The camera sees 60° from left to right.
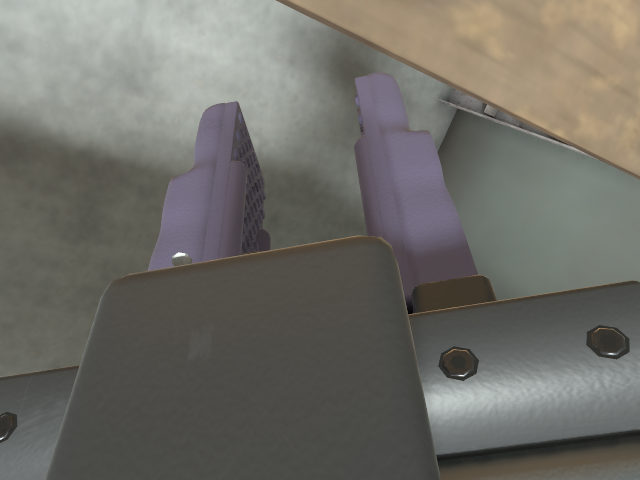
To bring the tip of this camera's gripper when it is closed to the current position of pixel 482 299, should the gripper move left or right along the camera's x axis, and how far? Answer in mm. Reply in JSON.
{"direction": "right", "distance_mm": 28}

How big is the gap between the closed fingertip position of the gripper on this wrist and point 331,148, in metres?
1.07

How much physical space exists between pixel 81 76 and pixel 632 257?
0.98 m

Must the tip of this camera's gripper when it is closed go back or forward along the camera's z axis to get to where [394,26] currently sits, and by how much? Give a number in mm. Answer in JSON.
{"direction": "forward", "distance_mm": 114}

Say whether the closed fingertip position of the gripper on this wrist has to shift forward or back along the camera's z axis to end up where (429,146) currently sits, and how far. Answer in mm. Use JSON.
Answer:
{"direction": "back", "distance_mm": 39}

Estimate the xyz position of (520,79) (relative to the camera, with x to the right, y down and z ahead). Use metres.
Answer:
(0.117, -0.094, 0.327)

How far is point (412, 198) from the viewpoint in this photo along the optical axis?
0.346 ft

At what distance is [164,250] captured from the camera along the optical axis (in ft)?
0.36

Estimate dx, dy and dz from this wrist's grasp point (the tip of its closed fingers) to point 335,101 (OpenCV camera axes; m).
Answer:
(0.036, -0.259, 1.009)

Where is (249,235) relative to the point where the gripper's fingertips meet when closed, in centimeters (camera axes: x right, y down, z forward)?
(-1.3, 2.9, -2.2)

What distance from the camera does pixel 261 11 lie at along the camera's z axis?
1.01 m

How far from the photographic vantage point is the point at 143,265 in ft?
3.63

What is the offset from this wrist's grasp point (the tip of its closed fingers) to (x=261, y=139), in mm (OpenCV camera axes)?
(-113, -171, 961)

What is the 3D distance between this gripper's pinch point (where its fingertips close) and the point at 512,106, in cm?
22.0

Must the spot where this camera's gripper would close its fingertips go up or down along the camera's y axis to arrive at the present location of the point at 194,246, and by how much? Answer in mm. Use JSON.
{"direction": "down", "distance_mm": 31}

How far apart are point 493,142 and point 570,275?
13.84 inches

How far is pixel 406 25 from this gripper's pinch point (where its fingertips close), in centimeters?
14.6

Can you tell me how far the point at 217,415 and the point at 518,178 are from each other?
1219 mm

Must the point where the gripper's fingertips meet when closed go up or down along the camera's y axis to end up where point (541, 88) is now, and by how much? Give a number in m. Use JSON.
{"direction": "up", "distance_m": 0.062}

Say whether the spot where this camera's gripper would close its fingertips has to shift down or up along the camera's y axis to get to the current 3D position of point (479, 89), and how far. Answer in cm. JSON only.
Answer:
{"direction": "up", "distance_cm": 5.5}
